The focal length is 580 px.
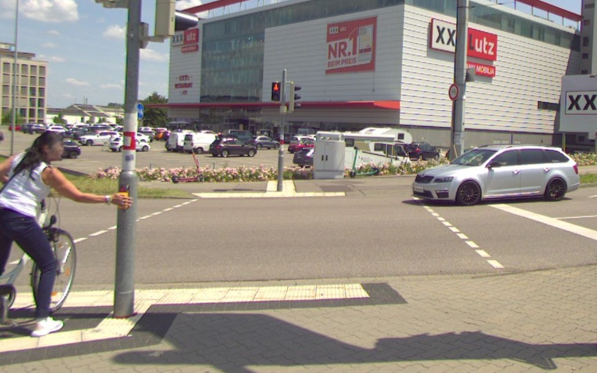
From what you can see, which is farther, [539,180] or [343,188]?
[343,188]

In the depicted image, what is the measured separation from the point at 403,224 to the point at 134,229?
4.66 metres

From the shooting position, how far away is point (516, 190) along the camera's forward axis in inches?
558

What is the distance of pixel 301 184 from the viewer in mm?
18379

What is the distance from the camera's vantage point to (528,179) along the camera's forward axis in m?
14.2

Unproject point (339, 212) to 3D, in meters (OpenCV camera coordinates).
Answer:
(0.87, 0.53, 12.16)

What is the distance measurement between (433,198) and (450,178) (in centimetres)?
118

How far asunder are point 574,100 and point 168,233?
4089 cm

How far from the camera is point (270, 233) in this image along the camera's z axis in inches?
375

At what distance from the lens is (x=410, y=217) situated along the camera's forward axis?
1122cm

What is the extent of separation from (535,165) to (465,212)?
3.54 metres

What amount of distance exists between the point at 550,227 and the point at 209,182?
12729 mm

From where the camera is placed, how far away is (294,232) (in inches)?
377

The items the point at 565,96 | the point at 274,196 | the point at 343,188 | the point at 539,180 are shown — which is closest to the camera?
the point at 539,180

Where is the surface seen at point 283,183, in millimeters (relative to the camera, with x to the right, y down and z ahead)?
(-484, -105, 18988)

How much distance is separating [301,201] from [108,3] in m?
10.1

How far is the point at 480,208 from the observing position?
1279 cm

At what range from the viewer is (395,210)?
12.5 meters

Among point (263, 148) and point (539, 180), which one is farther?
point (263, 148)

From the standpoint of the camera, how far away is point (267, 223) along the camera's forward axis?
10643mm

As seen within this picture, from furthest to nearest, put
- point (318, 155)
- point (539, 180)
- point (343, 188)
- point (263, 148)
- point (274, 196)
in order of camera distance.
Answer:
1. point (263, 148)
2. point (318, 155)
3. point (343, 188)
4. point (274, 196)
5. point (539, 180)

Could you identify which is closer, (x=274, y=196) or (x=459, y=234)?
(x=459, y=234)

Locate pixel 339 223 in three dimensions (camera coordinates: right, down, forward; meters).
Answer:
(0.75, 0.65, 10.48)
